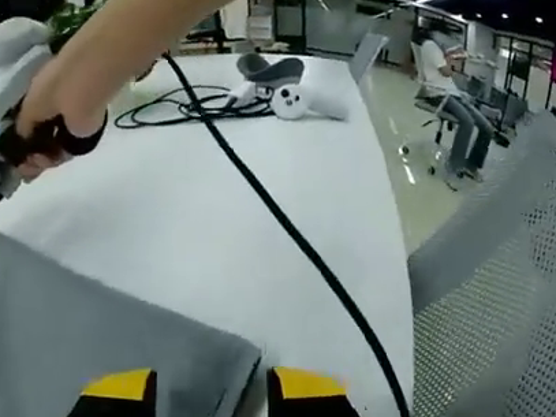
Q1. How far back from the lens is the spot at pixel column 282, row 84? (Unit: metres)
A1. It's about 0.604 metres away.

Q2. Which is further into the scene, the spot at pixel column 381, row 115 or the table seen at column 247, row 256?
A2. My answer is the spot at pixel column 381, row 115.

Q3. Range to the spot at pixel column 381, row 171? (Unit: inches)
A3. 13.9 inches, roughly.

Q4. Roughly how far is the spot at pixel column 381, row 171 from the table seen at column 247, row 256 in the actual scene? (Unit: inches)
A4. About 8.8 inches, straight-line.

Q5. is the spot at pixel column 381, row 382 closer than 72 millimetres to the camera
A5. no

